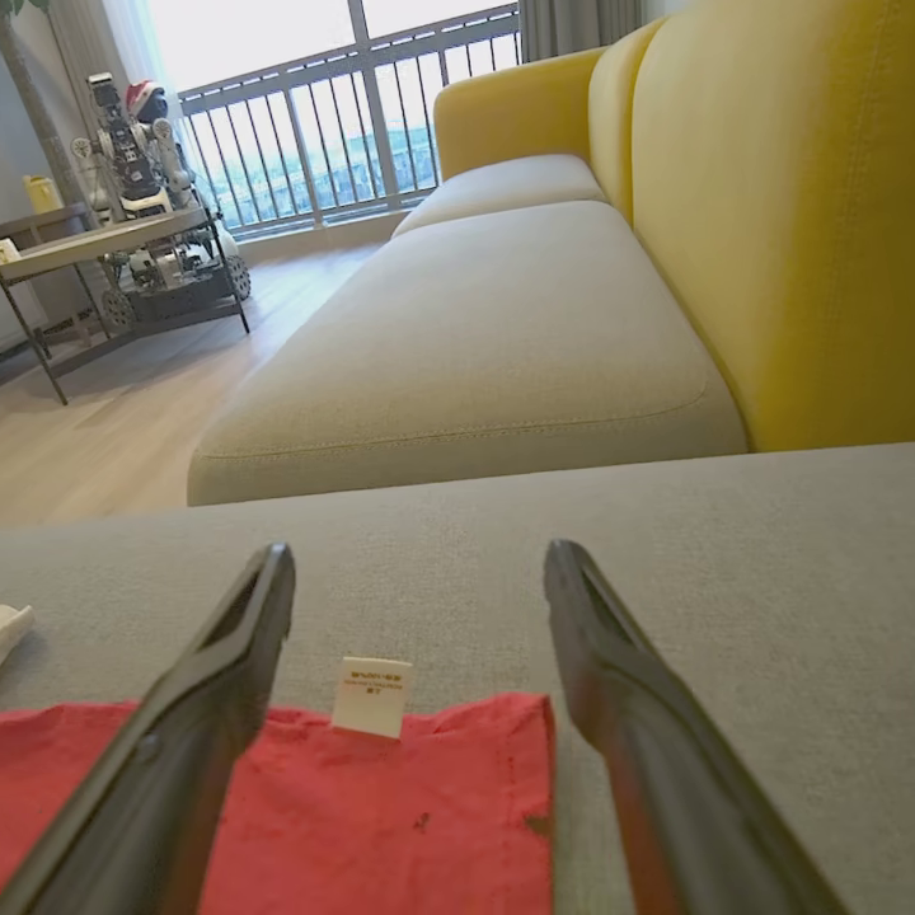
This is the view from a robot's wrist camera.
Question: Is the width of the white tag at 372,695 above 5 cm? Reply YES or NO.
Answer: NO

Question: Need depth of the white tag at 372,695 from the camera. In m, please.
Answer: 0.257 m

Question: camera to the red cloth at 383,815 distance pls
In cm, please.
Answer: 21.1 cm

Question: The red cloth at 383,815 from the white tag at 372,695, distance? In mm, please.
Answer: 51 mm

